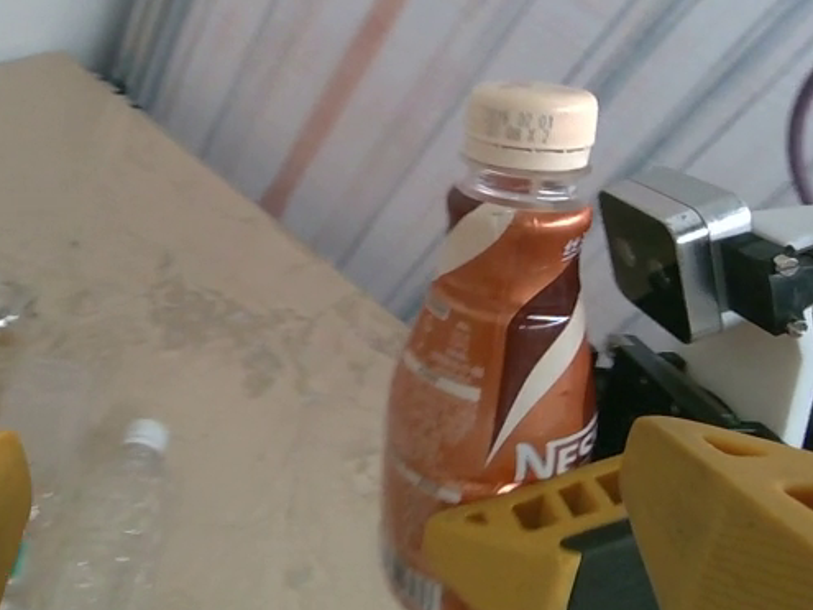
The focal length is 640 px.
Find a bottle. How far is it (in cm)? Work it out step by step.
Position in the image: (490, 410)
Edges: (406, 344), (591, 356)
Apparent span = √((591 − 406)² + (356 − 344)²) = 185 px
Physical span ≈ 5.1 cm
Distance = focal length × physical span / apparent span = 640 × 5.1 / 185 = 17.6 cm
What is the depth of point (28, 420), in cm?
40.6
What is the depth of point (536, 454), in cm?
17.2
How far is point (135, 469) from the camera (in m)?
0.425
